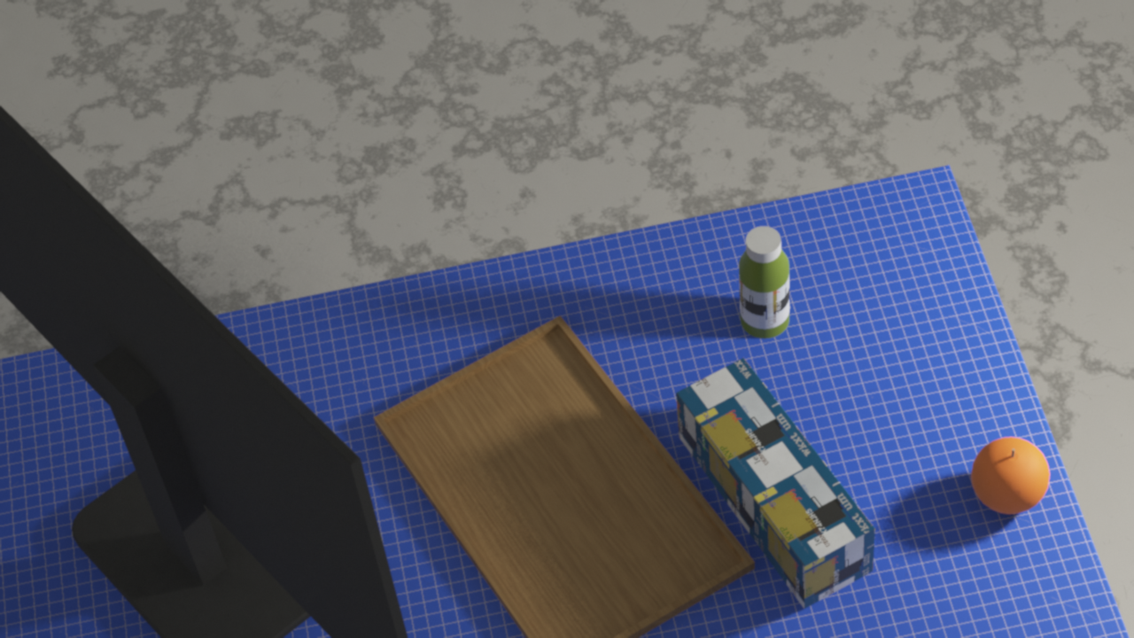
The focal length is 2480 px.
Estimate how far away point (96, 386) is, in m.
2.089
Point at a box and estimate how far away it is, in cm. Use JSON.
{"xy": [775, 483], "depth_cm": 203.8}
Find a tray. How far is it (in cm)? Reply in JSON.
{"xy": [563, 492], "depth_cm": 212.9}
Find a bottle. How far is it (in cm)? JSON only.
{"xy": [764, 284], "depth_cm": 214.6}
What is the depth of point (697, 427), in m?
2.088
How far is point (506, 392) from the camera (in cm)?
219.4
